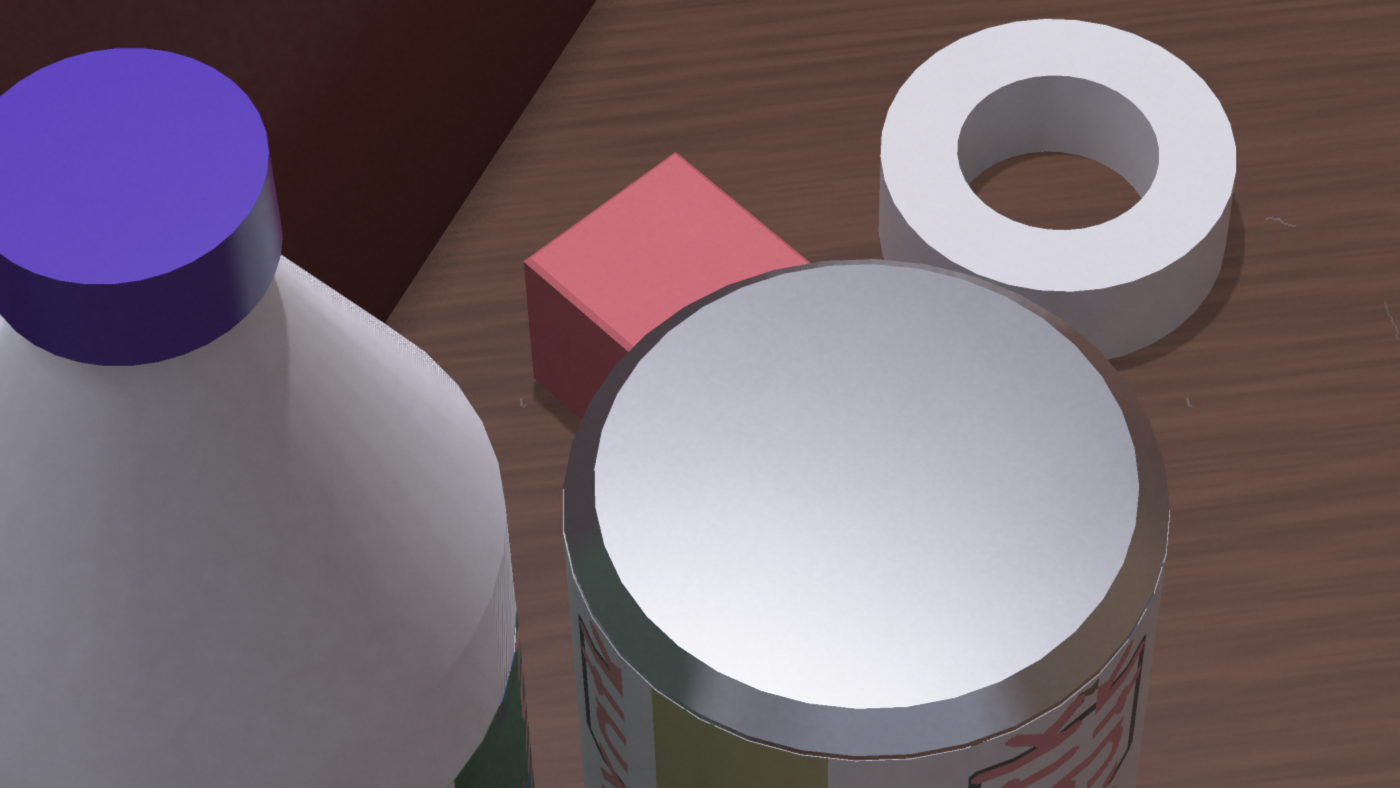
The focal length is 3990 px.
Quick one: depth of the surface at (570, 597), in inches? A rough figure will do. Tell me briefly.
=> It's about 19 inches away.
Find the real distance, not the image one, between the surface at (851, 344) and the surface at (570, 597). Use inches. A rough figure will do. Tell me briefly.
=> They're about 2 inches apart.
Find the distance between the surface at (346, 232) and the surface at (939, 734). Use inches. A rough figure will do. Tell me briefly.
=> Just about 7 inches.
How far is the surface at (625, 598) from me, looking through this camera, in inches? A rough figure will do. Tell me briefly.
=> 19 inches from the camera.
Is it the surface at (939, 734) or the surface at (346, 232) that's closer to the camera? Tell me briefly.
=> The surface at (939, 734).
Quick one: depth of the surface at (1067, 244), in inches? A rough figure will do. Tell me briefly.
=> I'd say 24 inches.
Depth of the surface at (417, 664) from the viewer, in inches? A rough figure will do. Tell me briefly.
=> About 17 inches.
